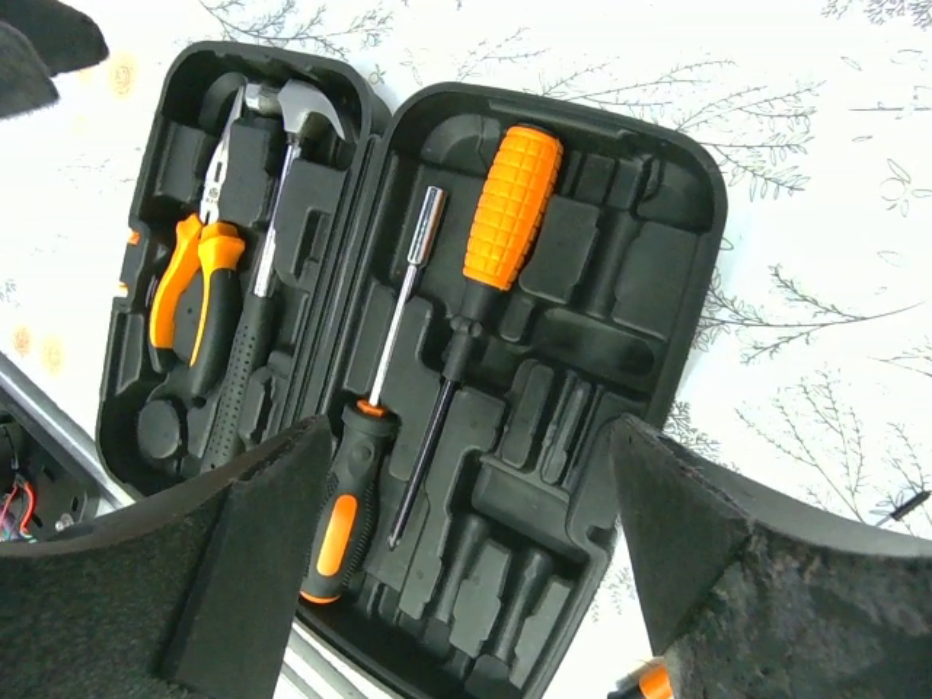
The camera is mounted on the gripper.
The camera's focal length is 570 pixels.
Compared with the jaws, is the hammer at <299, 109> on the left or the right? left
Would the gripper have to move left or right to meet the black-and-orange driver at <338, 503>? left
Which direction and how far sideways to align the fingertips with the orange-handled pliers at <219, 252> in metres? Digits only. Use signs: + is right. -0.133
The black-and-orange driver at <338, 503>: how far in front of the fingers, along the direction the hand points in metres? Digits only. 0.033
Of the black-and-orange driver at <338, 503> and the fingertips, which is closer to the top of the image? the fingertips
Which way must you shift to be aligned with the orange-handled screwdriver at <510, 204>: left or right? right
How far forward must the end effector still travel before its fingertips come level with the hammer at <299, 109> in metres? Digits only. 0.186
